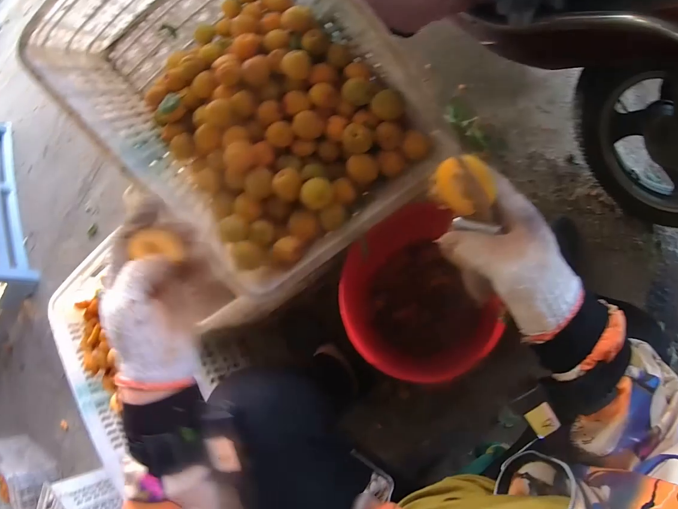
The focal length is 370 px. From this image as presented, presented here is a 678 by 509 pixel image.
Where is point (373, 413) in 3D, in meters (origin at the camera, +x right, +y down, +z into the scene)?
(0.080, 0.334, 0.728)

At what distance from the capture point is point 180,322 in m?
0.269

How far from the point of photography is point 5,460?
0.795 m

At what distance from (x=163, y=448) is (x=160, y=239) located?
0.169 meters

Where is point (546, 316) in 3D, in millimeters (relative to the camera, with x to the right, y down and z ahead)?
(146, 39, 224)

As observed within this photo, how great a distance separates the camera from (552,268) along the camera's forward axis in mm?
223

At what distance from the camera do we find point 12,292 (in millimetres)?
1047

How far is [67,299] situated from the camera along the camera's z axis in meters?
0.674

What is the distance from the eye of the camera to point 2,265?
1.007m

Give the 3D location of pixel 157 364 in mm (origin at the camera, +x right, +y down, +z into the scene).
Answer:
(-129, 78, 231)

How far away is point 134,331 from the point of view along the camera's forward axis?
8.78 inches

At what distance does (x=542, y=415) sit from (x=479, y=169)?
193 millimetres

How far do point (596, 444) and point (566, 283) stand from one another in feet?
0.434

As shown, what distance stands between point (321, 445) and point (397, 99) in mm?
473

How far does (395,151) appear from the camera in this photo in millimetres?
504

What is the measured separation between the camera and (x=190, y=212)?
0.474 metres
